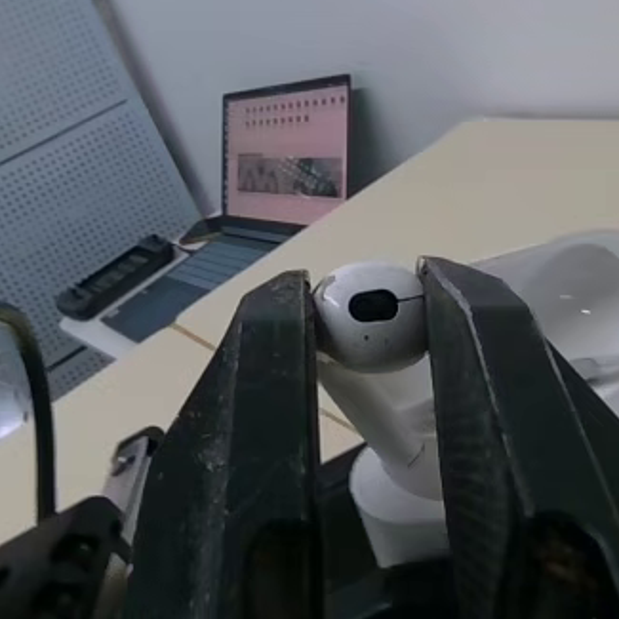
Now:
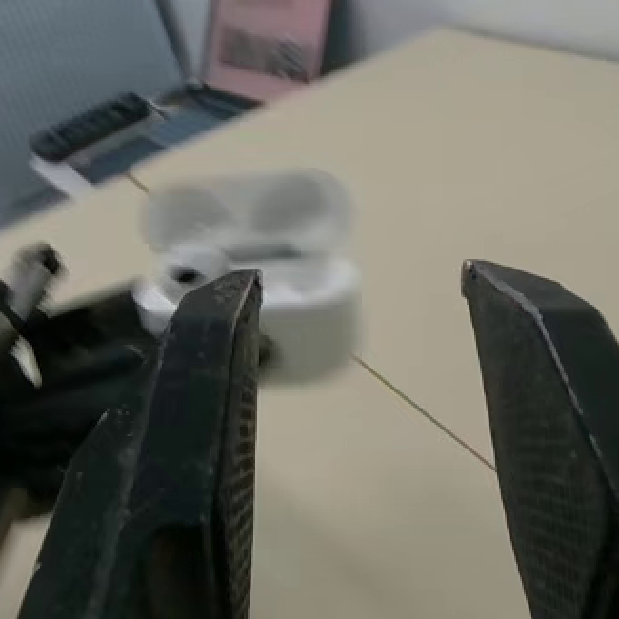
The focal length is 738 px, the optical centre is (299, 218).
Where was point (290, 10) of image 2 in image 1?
[308, 126]
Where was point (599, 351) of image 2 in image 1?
on the gripper
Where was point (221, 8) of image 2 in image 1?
[235, 136]
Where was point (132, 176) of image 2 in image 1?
[179, 326]
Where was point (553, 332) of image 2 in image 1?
on the gripper
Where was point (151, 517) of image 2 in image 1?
on the gripper
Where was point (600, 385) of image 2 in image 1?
on the gripper
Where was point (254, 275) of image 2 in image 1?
on the gripper
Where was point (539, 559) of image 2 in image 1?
on the gripper
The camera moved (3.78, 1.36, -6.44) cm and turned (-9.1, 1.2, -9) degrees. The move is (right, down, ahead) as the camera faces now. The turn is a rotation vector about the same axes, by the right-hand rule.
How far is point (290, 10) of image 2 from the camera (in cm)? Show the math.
In image 1: (308, 126)
Lens distortion: small
Corrected for the turn = (308, 126) rotated by (9.1, -1.2, 9) degrees = (317, 5)
Disparity in x = 317 - 290 = 27 px
Pixels from centre = 317 - 299 = 18 px
Depth = (focal length · move right - pixels from centre · move ahead) / disparity = (738 · 3.78 - 18 · (-6.44)) / 27 = (2789.64 - (-115.92)) / 27 = 2905.56 / 27 = 107.6 cm
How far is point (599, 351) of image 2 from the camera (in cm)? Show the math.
In image 1: it moves with the camera, so can't triangulate
Depth by eye ≈ 7.2 cm
